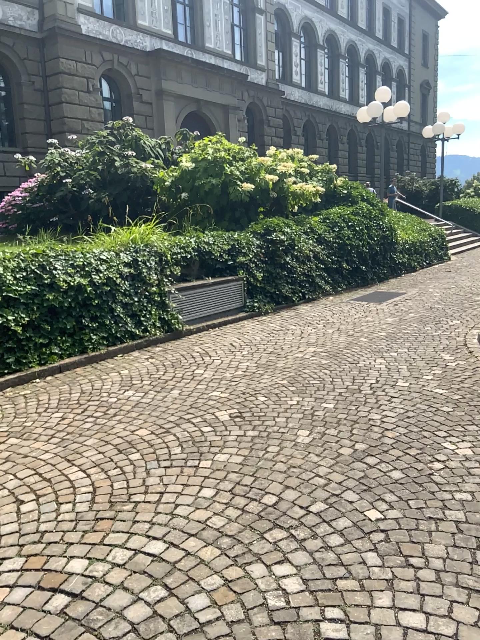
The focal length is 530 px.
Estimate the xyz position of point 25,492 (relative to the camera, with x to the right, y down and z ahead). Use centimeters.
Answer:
(-120, 100, 297)

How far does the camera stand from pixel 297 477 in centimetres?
309

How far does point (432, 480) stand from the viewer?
2984 millimetres

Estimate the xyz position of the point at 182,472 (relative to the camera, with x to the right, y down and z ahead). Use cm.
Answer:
(-34, 96, 319)

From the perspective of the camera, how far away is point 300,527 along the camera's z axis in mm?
2605

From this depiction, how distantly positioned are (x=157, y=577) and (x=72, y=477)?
3.60 feet

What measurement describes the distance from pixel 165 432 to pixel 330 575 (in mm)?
1844

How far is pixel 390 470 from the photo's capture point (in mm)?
3117

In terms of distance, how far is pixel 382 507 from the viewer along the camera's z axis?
274cm

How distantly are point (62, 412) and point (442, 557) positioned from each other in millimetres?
3118

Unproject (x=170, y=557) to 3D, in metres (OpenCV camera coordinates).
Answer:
(-0.31, 1.10, 2.39)

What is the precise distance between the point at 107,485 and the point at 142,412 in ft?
4.19

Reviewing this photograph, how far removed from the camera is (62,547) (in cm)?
247

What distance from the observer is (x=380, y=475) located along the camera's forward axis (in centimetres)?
306

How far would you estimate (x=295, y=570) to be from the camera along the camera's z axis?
230cm

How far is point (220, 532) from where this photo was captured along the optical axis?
2.58 metres
